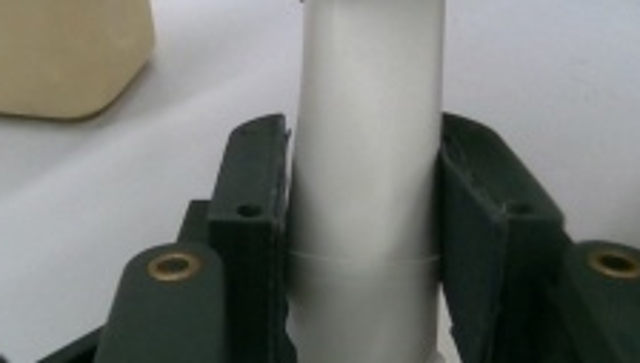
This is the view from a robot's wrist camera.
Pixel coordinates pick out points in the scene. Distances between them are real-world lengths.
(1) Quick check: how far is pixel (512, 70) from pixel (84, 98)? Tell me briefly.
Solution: They're about 20 centimeters apart.
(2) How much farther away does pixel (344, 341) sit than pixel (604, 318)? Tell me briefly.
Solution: by 2 centimeters
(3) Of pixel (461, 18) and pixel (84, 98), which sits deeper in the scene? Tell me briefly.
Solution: Pixel (461, 18) is the more distant one.
